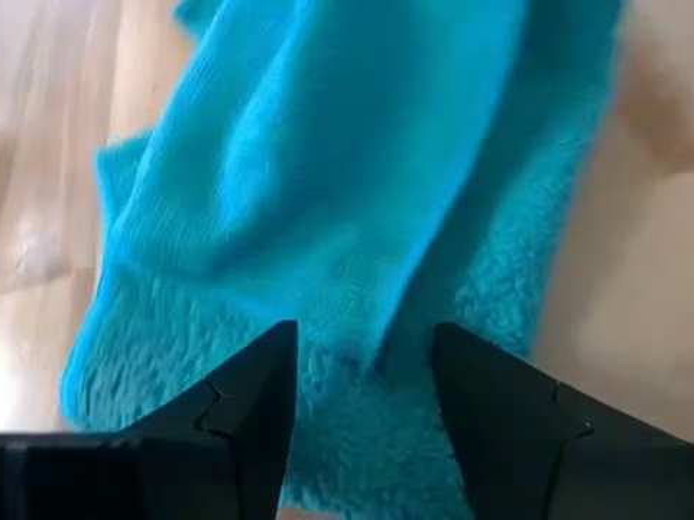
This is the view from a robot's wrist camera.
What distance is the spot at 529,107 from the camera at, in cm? 12.3 centimetres
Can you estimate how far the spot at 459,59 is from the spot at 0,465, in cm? 12.9 centimetres
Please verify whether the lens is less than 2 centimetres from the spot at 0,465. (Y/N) N
